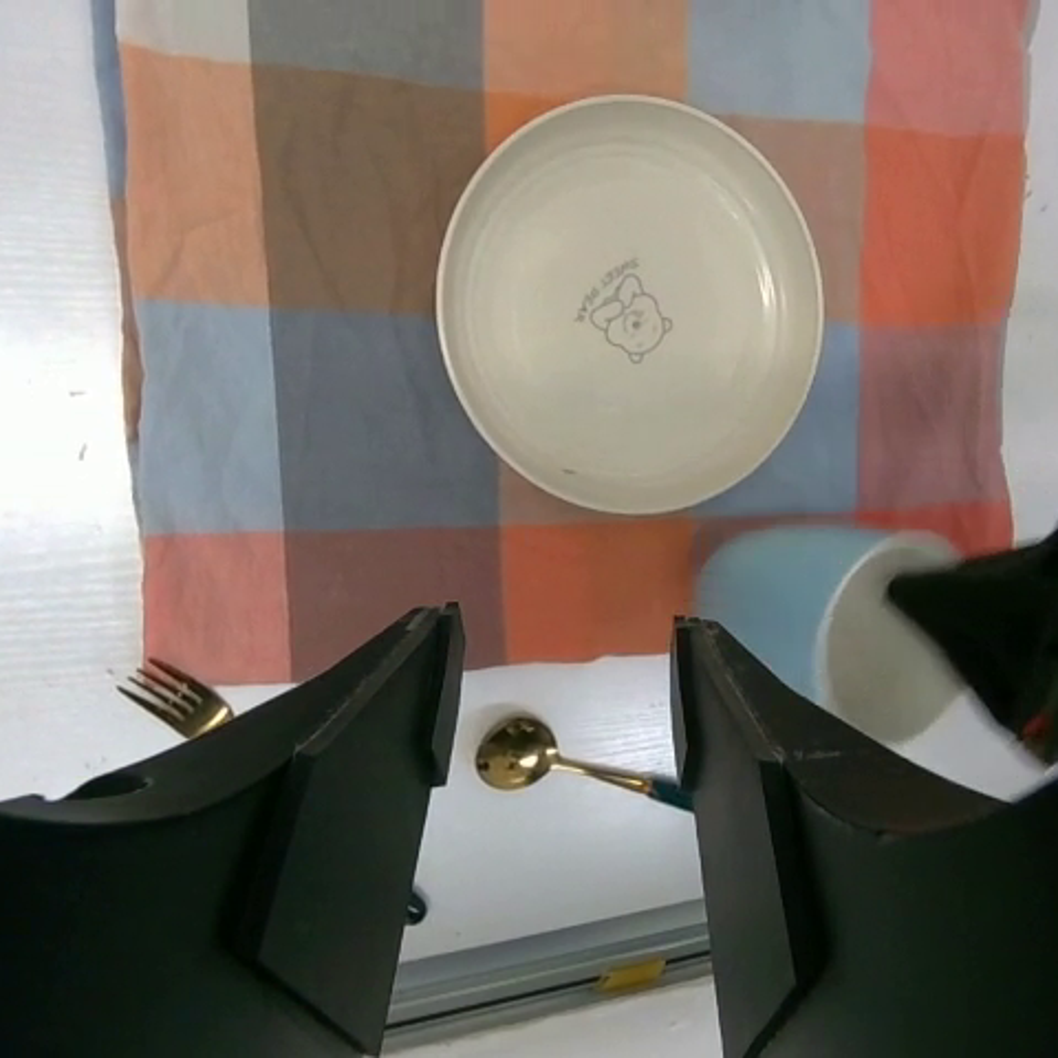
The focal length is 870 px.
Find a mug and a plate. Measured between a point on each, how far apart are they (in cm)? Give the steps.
Mug: pixel (799, 589), depth ≈ 36.3 cm
Plate: pixel (631, 309), depth ≈ 43.7 cm
Gap in the image plane ≈ 15.2 cm
Depth gap = 43.7 − 36.3 = 7.4 cm
Total distance = √(gap in the image plane² + depth gap²) = √(15.2² + 7.4²) = 16.9 cm
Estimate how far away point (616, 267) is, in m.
0.431
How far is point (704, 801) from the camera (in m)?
0.120
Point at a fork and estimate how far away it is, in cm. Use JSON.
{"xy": [162, 688], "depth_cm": 39.2}
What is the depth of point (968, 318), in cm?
49.5
